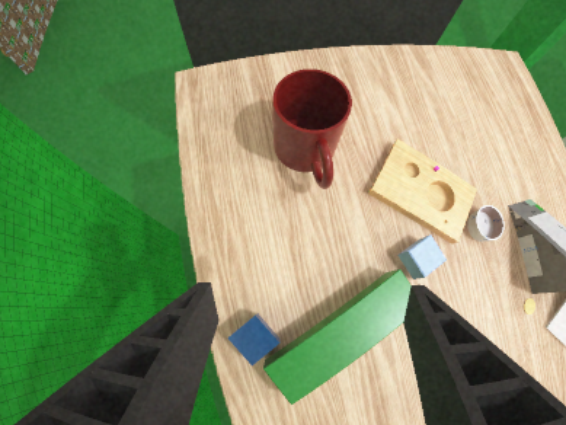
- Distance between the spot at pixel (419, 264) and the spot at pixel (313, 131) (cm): 16.8
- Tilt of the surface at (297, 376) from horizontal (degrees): 0
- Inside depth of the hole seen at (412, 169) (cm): 0.8
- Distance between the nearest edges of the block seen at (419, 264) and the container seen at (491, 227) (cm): 6.2
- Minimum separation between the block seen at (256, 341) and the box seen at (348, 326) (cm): 0.7
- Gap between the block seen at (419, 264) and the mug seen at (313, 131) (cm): 10.2
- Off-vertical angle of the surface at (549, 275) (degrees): 0
